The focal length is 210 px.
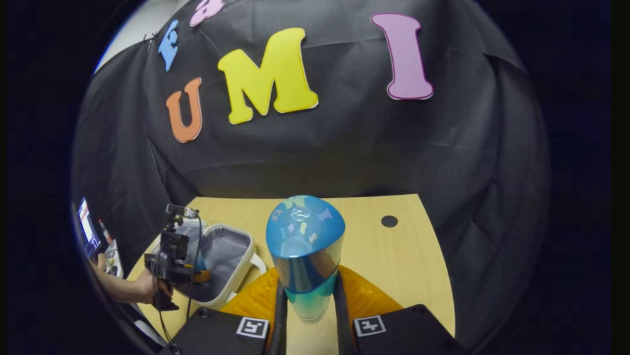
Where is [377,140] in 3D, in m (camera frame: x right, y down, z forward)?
(0.215, -0.147, 0.676)

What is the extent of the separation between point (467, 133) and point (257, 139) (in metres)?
0.792

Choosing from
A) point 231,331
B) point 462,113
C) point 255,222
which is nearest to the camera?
point 231,331

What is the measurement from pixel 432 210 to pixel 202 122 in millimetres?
1089

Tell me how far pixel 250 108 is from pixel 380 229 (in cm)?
66.4

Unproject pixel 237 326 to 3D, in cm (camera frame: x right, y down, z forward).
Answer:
(-2.9, 6.4, 5.5)

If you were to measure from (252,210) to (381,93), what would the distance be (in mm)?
709

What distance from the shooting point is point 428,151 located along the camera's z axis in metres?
0.656

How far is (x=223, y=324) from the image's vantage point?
2.14 inches

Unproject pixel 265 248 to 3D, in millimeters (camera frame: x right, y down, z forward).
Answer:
(-157, 256, 614)

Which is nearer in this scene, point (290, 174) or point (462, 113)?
point (462, 113)

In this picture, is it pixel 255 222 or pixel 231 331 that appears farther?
pixel 255 222

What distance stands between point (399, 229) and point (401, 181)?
0.753 feet

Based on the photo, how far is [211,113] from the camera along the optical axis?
2.519 feet

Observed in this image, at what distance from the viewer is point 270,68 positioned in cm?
62.1

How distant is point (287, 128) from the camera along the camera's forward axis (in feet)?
2.364

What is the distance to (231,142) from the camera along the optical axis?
80.0 centimetres

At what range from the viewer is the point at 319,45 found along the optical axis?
1.800ft

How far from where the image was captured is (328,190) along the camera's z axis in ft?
2.683

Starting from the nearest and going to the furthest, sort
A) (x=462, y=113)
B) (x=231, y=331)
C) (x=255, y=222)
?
(x=231, y=331) < (x=462, y=113) < (x=255, y=222)

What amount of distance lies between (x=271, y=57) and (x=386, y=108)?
43.5cm

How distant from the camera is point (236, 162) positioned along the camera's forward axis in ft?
2.760

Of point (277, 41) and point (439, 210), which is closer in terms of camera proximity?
point (277, 41)
